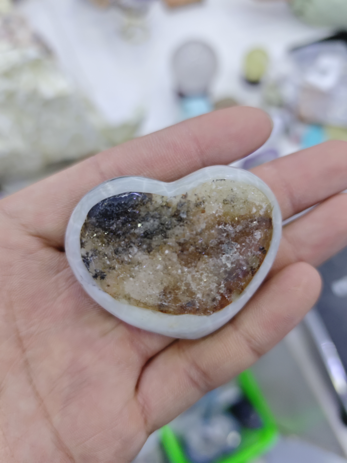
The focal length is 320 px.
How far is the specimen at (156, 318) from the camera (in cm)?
9.6
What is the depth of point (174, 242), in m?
0.086
